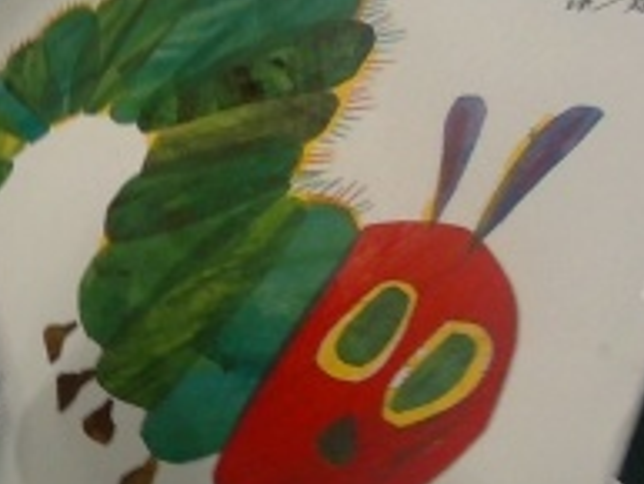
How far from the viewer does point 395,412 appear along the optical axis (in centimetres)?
8.2

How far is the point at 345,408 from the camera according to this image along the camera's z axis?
0.085 m

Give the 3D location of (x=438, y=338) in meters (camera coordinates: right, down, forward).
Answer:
(0.013, 0.011, 0.085)

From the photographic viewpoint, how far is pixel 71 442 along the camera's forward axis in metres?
0.095

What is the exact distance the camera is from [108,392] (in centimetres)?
9.7

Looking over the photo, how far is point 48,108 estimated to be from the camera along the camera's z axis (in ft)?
0.529

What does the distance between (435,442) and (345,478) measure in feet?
0.035

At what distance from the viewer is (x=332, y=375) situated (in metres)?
0.087

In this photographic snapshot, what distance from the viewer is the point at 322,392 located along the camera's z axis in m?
0.086

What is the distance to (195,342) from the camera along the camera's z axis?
96 mm

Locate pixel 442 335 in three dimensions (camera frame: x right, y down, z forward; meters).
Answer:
(0.013, 0.010, 0.085)

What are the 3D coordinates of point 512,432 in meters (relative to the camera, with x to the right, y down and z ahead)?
(0.019, 0.019, 0.078)

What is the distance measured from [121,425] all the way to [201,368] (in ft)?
0.044

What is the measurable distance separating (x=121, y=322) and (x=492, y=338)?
2.10 inches

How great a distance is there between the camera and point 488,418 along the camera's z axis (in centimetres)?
7.9

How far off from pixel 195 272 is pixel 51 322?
2.9 cm
